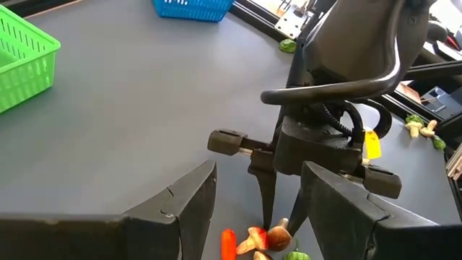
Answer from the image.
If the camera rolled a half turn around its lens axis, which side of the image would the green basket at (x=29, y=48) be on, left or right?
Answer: Right.
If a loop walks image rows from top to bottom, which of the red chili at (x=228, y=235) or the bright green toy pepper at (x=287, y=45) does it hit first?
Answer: The bright green toy pepper.
